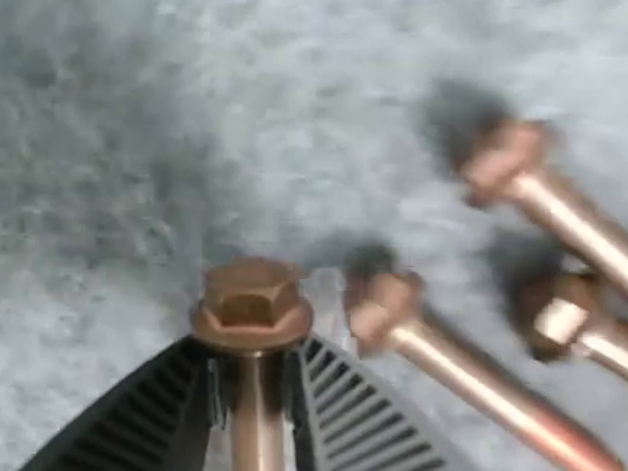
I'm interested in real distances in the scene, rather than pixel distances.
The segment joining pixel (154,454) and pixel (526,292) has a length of 3.5 in.
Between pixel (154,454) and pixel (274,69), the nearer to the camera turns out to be pixel (154,454).
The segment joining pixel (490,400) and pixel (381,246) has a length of 1.6 in.
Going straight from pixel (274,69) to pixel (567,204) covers 2.6 in.
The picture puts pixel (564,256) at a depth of 5.8 in.
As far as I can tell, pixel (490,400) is 5.7 in from the camera.
